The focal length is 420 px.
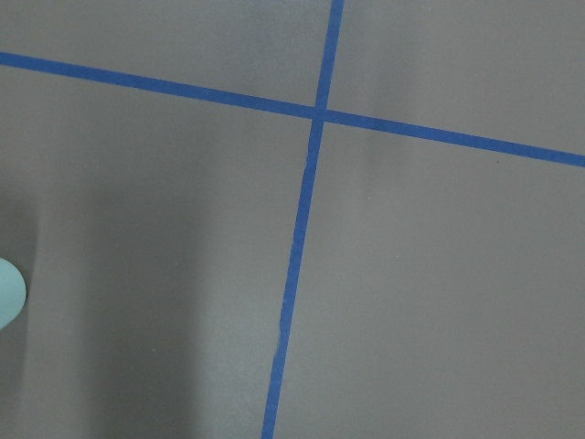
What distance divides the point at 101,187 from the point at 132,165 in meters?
0.03

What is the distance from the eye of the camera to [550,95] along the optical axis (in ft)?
1.20

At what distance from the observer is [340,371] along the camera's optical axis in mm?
361

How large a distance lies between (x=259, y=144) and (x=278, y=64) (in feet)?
0.22

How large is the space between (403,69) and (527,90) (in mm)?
112

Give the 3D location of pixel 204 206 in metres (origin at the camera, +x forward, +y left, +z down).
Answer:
(0.346, 0.072, -0.010)

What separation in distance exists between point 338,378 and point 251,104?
0.24m

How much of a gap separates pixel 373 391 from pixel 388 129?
225mm

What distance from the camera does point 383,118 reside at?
355 mm

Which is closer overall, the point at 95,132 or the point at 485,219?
the point at 95,132

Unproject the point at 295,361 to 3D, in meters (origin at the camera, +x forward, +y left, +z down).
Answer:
(0.357, -0.003, 0.122)

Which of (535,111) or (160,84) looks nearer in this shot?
(160,84)

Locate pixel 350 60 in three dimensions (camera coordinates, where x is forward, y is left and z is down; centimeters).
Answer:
(35.0, -4.8, -13.1)

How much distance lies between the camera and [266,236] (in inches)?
13.81

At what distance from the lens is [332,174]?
35.3 cm

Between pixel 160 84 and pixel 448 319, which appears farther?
pixel 448 319

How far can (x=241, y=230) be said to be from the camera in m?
0.35

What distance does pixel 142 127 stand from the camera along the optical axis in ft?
1.11

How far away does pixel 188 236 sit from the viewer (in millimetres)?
345

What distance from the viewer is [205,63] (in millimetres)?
341

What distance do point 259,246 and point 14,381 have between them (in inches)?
8.85
